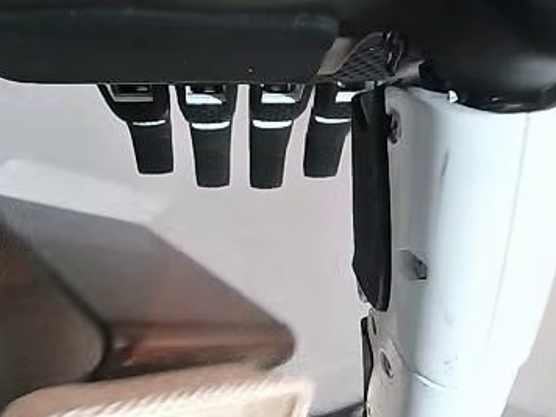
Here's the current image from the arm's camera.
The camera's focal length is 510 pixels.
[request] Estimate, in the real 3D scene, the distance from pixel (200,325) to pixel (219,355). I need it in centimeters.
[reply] Roughly 3.1 cm.
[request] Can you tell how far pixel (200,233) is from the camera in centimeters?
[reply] I'd estimate 80.1 cm.
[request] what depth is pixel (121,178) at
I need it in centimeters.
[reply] It's roughly 67.4 cm from the lens.
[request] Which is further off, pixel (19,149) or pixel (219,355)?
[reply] I think pixel (19,149).
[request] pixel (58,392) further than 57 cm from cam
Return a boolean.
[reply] False
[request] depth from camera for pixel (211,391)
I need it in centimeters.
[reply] Maybe 39.1 cm.
